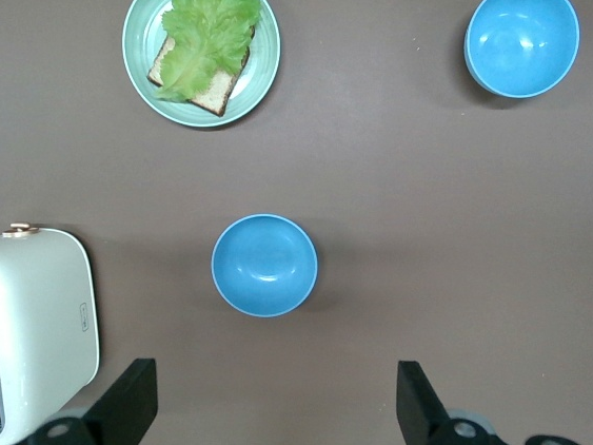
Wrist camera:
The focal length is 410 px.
the spot at <381, 131> camera range: 21.3 inches.
the spot at <571, 85> depth (from camera): 20.7 inches.
the spot at <588, 111> z distance from camera: 20.9 inches.
distance from the spot at <381, 131> to the spot at <229, 97>: 8.1 inches.
true distance the spot at <588, 111> to the spot at <571, 85>: 1.6 inches.
